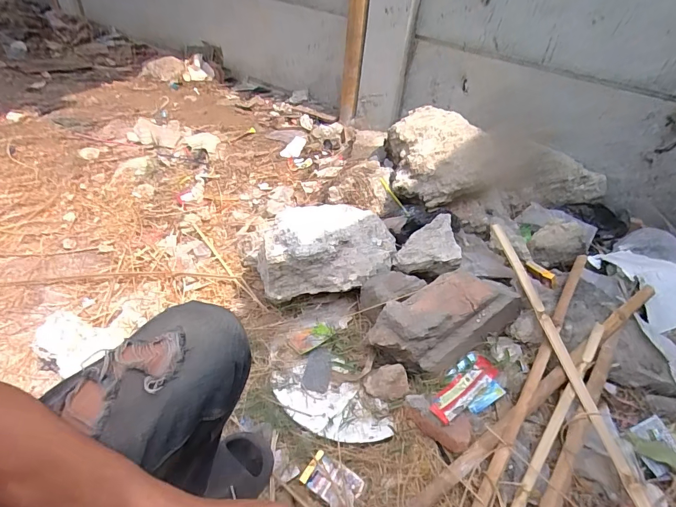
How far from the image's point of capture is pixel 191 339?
39.6cm

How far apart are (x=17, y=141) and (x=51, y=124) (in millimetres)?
151

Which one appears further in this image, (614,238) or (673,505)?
(614,238)

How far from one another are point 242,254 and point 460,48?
3.391 ft

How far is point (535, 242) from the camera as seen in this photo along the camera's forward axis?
1164mm

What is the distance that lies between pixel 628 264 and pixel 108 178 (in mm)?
1613

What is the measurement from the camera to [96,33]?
2294 mm

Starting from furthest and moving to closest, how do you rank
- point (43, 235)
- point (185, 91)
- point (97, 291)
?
1. point (185, 91)
2. point (43, 235)
3. point (97, 291)

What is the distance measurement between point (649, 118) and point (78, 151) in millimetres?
1843

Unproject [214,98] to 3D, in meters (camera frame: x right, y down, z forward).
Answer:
(-0.574, -0.720, 1.843)

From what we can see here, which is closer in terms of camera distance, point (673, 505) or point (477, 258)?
point (673, 505)

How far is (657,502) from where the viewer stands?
0.734 metres

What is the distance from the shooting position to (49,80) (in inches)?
70.30

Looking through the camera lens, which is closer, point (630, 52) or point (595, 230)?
point (630, 52)

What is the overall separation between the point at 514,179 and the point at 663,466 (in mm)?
916

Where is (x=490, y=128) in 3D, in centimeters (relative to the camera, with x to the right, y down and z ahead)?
(55.8, -45.8, 144.8)

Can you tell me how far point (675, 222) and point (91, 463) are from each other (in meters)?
1.580

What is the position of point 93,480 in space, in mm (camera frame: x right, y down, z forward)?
(-181, 168, 293)

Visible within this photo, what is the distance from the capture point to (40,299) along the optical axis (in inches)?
39.15

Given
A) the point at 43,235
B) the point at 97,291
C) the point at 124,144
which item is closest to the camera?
the point at 97,291

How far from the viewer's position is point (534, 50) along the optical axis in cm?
124.0

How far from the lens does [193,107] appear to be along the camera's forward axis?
5.820ft

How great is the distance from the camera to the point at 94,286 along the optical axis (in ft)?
3.429
